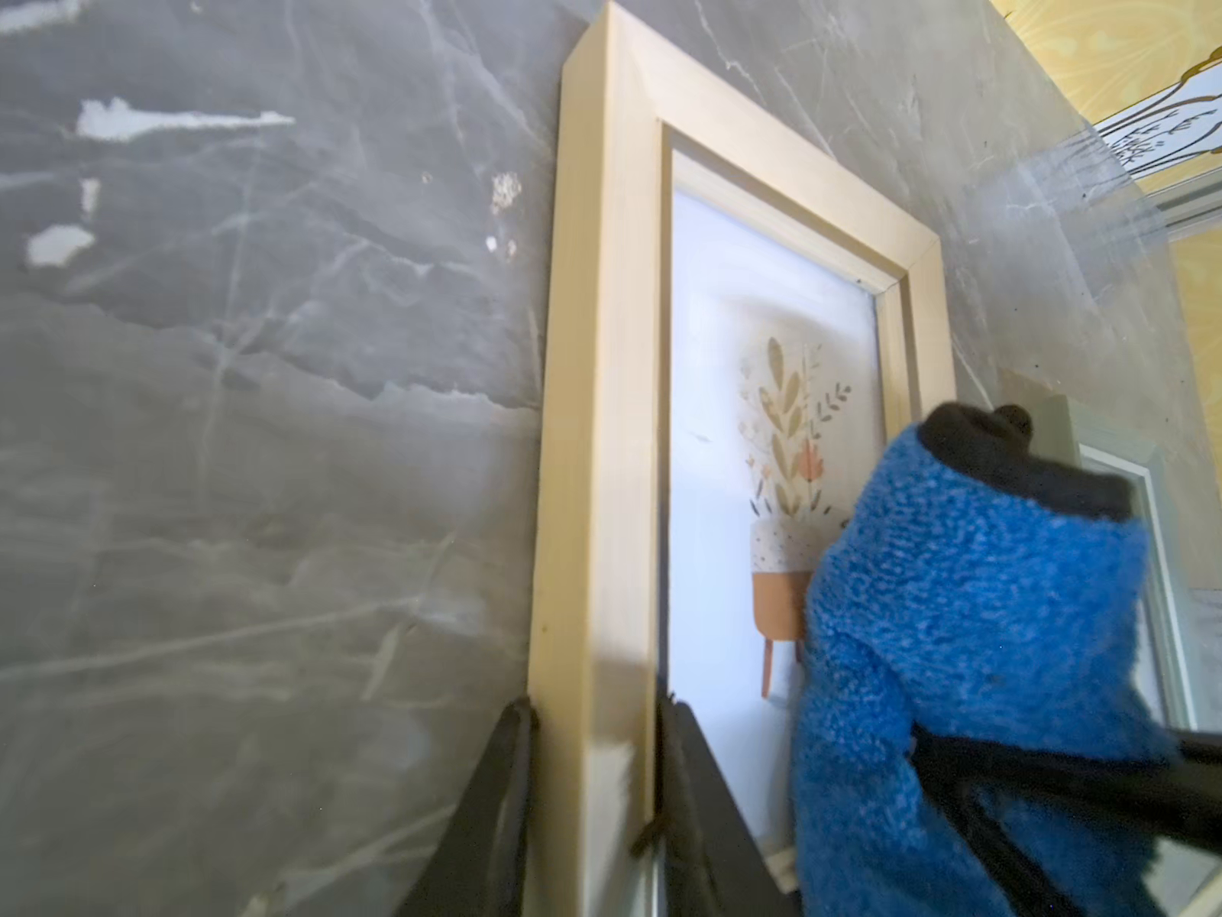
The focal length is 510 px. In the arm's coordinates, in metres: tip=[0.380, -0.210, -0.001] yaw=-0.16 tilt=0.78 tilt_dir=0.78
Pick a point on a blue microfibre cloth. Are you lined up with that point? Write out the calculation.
Blue microfibre cloth: at (972, 594)
Spot straight below the gripper: (578, 736)
Gap right in the image ≈ 0.062 m
Gap up in the image ≈ 0.024 m
Image right, in the arm's axes = (cos(yaw), sin(yaw)) = (cos(-0.16), sin(-0.16)) = (0.987, -0.159)
Image up, in the arm's axes = (-sin(yaw), cos(yaw)) = (0.159, 0.987)
Move = gap right × image right + gap up × image up = 0.062 × (0.987, -0.159) + 0.024 × (0.159, 0.987) = (0.065, 0.014) m
New position = tip + move = (0.380, -0.210) + (0.065, 0.014) = (0.445, -0.196) m
Distance to move = √(0.065² + 0.014²) = 0.066 m
Lined up (within 0.02 m)? 0.066 ≥ 0.02, so no
